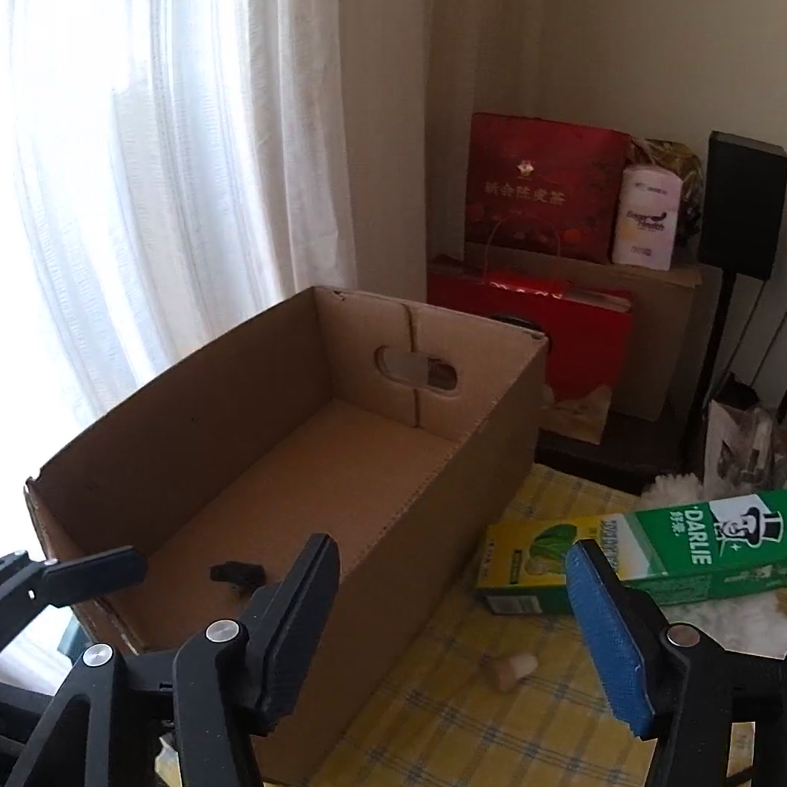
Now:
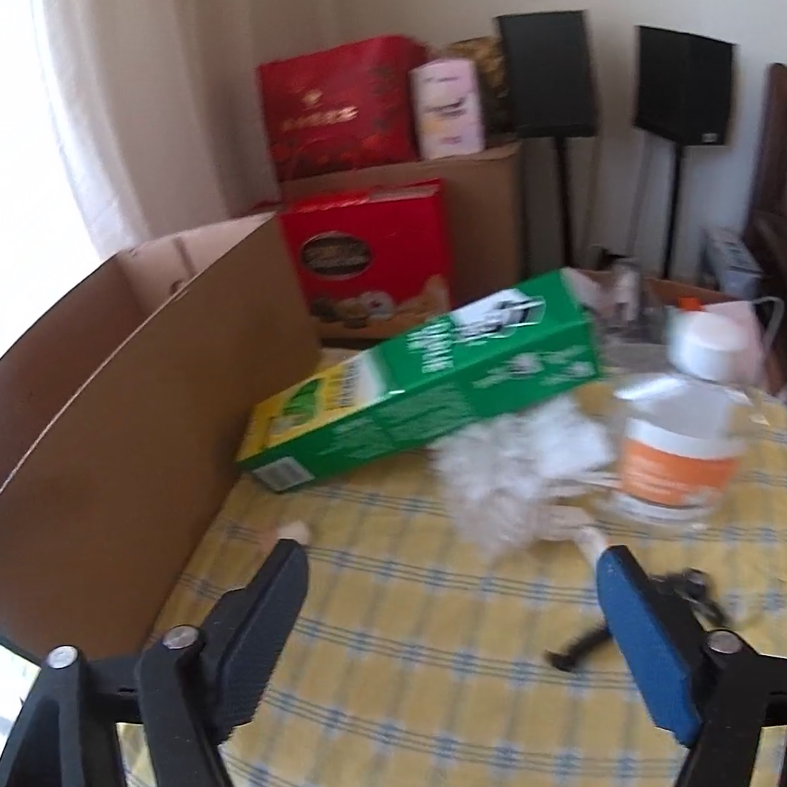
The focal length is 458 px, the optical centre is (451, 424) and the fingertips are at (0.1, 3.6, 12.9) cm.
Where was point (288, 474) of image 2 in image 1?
[520, 605]
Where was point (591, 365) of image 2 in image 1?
out of view
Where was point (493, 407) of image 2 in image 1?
[721, 593]
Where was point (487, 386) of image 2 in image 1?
[729, 581]
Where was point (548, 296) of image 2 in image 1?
[784, 514]
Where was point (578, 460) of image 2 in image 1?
[772, 647]
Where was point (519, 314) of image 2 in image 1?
[763, 526]
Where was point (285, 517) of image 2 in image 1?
[506, 642]
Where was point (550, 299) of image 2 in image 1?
[786, 518]
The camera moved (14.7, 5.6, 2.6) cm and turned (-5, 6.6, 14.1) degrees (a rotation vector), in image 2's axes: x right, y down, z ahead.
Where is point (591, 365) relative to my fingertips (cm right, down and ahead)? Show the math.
Same point in image 1: out of view, so can't triangulate
Depth ≈ 23.4 cm
Right of the camera ≈ 7.4 cm
Down from the camera ≈ -3.1 cm
From the fingertips = (right, down, depth) - fingertips = (7.4, -3.1, 23.4) - (0.1, 3.6, 12.9) = (7.3, -6.7, 10.5) cm
Between the fingers? no
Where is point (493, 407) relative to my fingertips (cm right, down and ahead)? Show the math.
Same point in image 1: (721, 593)
Lens distortion: too large to triangulate
Depth ≈ 25.2 cm
Right of the camera = (x - centre x) × depth / focal length = (493 - 451) × 25.2 / 458 = 2.3 cm
Down from the camera = (y - centre y) × depth / focal length = (407 - 424) × 25.2 / 458 = -0.9 cm
From the fingertips = (right, down, depth) - fingertips = (2.3, -0.9, 25.2) - (0.1, 3.6, 12.9) = (2.2, -4.5, 12.3) cm
Between the fingers? no
